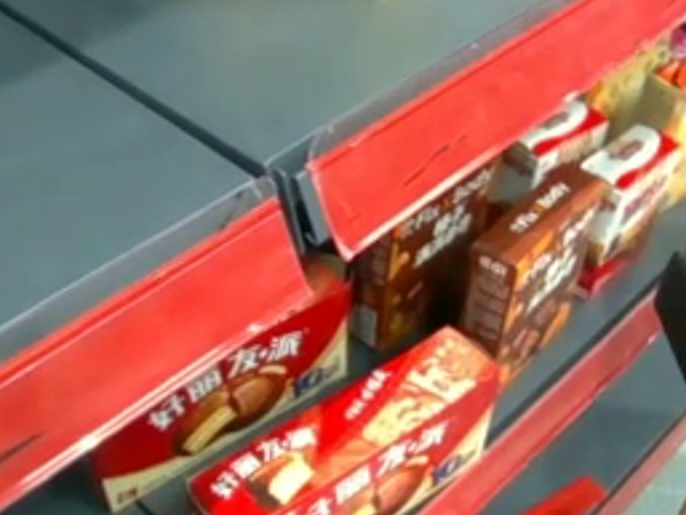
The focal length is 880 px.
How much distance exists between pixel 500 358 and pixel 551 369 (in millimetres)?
78

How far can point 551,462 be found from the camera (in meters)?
1.050

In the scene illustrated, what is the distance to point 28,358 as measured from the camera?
246 millimetres

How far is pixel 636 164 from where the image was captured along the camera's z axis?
0.764m

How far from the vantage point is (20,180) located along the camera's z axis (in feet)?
0.972

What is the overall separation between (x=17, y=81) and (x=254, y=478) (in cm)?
30.8

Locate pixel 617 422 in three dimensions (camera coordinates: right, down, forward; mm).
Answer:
(327, 203, 1108)

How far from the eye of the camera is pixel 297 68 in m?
0.351

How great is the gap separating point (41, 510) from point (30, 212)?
1.338 ft

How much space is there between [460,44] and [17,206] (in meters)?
0.187

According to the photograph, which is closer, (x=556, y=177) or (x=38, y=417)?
(x=38, y=417)

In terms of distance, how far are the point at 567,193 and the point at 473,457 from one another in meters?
0.210

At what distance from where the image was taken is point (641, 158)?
769 mm

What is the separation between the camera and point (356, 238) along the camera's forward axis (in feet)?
1.056

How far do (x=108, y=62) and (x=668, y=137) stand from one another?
601 mm

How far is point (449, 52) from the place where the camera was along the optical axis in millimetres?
365

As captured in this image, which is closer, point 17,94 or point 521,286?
point 17,94

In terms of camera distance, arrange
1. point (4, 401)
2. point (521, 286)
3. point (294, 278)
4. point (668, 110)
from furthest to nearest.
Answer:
point (668, 110) → point (521, 286) → point (294, 278) → point (4, 401)

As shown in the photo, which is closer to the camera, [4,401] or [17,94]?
[4,401]

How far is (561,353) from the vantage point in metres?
0.763

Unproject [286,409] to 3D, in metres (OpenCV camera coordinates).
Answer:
(-0.050, 0.126, 0.728)

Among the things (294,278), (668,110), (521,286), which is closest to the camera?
(294,278)

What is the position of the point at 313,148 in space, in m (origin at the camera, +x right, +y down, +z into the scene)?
(-0.012, -0.038, 0.314)
